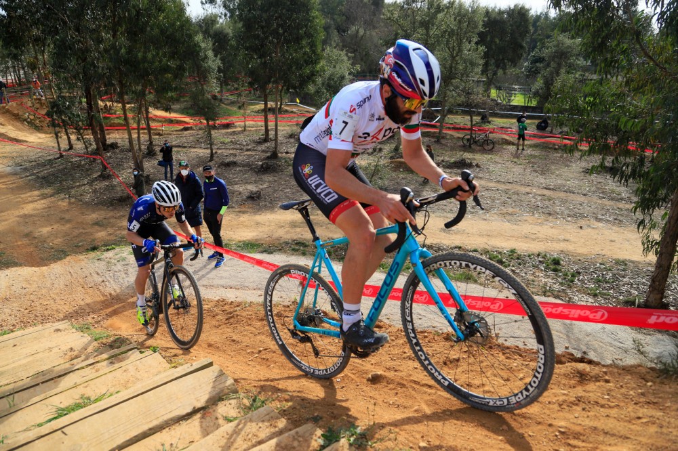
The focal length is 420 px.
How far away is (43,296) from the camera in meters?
9.11

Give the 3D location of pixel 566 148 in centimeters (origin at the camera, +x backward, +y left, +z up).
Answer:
(-840, -457, 155)

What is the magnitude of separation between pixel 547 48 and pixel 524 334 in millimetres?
44580

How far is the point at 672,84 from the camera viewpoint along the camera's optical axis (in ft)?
20.9

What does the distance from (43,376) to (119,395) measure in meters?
1.66

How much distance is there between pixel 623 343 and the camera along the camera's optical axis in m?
5.84

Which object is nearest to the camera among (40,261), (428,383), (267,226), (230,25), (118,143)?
(428,383)

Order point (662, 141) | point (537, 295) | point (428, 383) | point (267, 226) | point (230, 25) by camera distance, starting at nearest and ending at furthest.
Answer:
point (428, 383) < point (662, 141) < point (537, 295) < point (267, 226) < point (230, 25)

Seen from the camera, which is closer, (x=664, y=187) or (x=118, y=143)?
(x=664, y=187)

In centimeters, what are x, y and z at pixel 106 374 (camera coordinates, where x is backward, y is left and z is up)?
(-446, 247, -159)

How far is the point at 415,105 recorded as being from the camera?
3.48 metres

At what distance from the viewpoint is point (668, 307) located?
8297 mm

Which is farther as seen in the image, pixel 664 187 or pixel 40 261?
pixel 40 261

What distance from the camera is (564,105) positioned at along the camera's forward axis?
328 inches

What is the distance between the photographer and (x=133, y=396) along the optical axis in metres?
3.64

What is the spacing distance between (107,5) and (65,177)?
34.1ft

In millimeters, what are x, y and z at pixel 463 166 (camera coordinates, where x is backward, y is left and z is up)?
(-24000, -7140, 3366)

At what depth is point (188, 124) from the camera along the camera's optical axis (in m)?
39.8

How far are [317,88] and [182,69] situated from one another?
1049 cm

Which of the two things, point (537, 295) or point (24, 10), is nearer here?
point (537, 295)

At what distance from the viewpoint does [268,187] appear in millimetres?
20188

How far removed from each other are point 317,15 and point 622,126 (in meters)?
20.1

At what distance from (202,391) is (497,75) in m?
57.1
